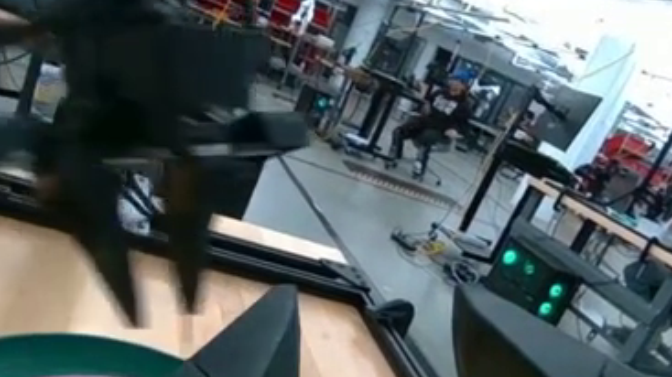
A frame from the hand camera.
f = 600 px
Input: Distance between point column 480, row 66 and point column 132, row 41 please
(Unit: metres) Tell me briefly.
Output: Roughly 5.61 m in a straight line.
Input: Which is closest to the camera between point column 295, row 273 and point column 149, row 4? Tell me briefly.
Output: Point column 149, row 4 is nearer the lens.
Input: Please identify which of point column 480, row 66 and point column 513, row 152 is nearest the camera. Tell me briefly.
Output: Going with point column 513, row 152.
Input: Going by depth from the camera, is point column 132, row 41 the nearer one relative to point column 389, row 8?
Output: yes
